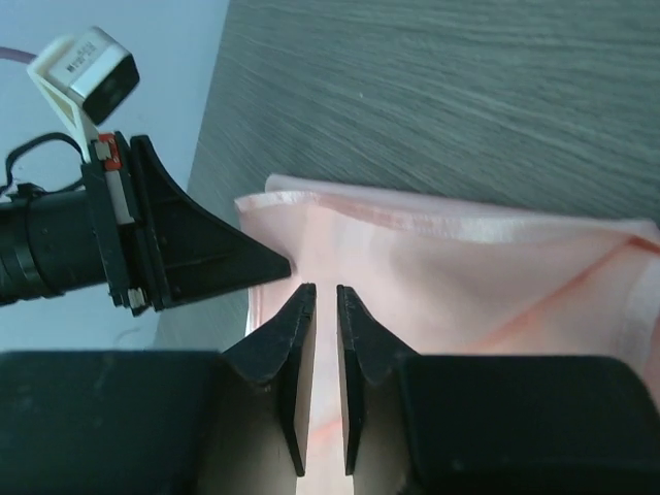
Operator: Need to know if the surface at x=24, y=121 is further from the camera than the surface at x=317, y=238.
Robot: yes
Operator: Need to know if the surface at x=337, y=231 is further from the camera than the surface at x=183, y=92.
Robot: no
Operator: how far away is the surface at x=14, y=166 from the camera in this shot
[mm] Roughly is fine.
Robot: It's roughly 448 mm from the lens.
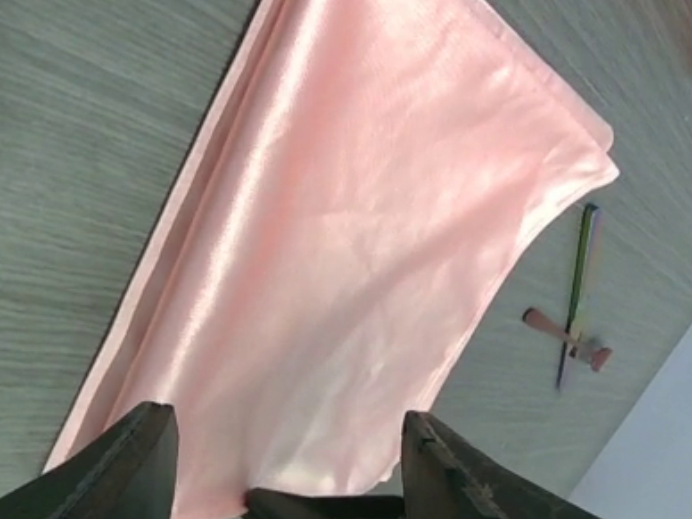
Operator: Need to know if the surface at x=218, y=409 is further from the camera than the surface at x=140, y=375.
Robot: yes
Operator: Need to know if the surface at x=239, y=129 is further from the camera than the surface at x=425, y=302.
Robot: no
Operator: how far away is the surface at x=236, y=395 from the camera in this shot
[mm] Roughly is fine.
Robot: It's roughly 292 mm from the lens.
